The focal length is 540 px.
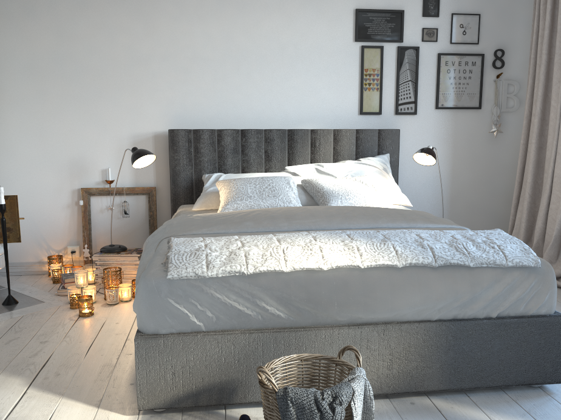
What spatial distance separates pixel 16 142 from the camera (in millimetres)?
3811

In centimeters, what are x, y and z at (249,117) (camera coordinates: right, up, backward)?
(-23, 68, -399)

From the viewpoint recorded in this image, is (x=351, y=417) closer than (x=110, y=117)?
Yes

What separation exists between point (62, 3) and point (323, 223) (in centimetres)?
249

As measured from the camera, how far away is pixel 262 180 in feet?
10.9

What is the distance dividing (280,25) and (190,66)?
0.71 metres

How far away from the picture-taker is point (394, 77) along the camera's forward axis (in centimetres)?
408

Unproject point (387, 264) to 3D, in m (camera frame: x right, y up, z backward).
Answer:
(0.39, -0.20, -1.98)

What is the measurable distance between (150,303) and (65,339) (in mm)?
1067

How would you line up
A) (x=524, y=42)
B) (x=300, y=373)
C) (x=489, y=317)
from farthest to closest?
1. (x=524, y=42)
2. (x=489, y=317)
3. (x=300, y=373)

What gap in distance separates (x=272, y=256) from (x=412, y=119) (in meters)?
2.56

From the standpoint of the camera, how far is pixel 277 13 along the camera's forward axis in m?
3.91

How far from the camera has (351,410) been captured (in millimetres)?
1550

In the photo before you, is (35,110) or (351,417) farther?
(35,110)

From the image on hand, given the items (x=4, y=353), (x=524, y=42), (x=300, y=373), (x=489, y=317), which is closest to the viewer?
(x=300, y=373)

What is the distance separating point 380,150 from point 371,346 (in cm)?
224

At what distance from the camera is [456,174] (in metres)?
4.25

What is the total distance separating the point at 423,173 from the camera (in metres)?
4.21

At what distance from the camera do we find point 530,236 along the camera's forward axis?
3880mm

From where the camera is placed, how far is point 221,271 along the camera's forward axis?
190 cm

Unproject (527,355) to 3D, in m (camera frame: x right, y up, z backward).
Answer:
(0.96, -0.57, -2.08)

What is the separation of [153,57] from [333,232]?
229 centimetres

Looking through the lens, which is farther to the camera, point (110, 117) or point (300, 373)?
point (110, 117)
